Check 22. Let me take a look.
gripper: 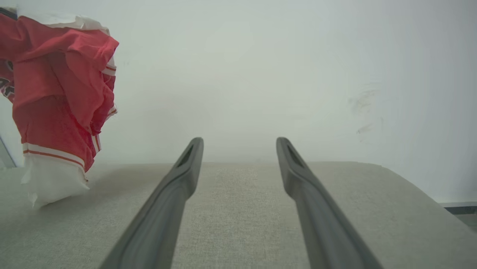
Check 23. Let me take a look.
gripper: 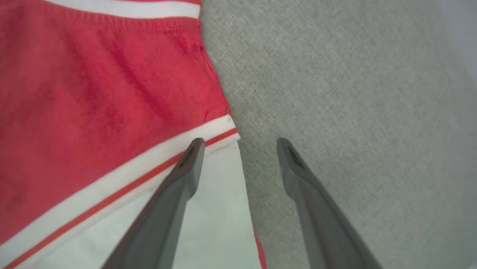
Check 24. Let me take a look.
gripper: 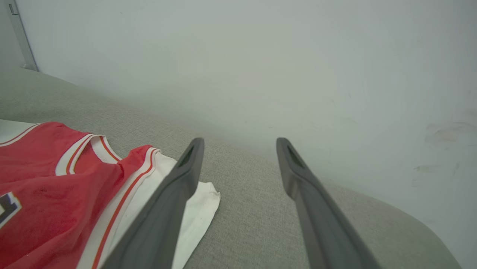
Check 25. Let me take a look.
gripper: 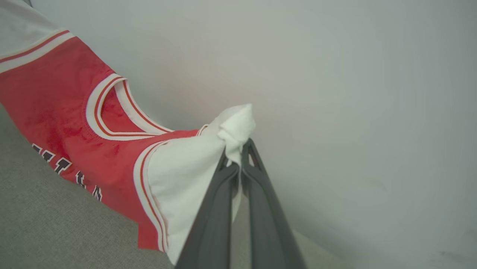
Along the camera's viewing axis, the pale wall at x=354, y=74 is 25 centimeters out.
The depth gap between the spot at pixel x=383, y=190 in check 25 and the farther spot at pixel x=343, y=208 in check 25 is 6 centimeters.
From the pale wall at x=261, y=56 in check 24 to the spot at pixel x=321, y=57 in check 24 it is 13 centimeters.
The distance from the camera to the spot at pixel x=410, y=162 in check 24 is 41 centimeters.
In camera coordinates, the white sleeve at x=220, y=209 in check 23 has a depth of 12 centimeters.
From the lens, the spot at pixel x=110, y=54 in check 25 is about 46 centimeters away.
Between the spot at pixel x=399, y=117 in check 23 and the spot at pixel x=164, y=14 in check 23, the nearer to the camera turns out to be the spot at pixel x=164, y=14 in check 23.
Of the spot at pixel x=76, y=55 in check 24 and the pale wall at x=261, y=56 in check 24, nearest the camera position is the pale wall at x=261, y=56 in check 24.
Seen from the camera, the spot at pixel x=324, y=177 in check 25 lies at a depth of 37 centimeters.
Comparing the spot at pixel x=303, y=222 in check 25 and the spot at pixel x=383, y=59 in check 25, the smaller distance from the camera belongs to the spot at pixel x=383, y=59 in check 25.
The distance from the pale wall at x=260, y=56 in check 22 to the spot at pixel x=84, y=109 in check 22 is 43 centimeters.
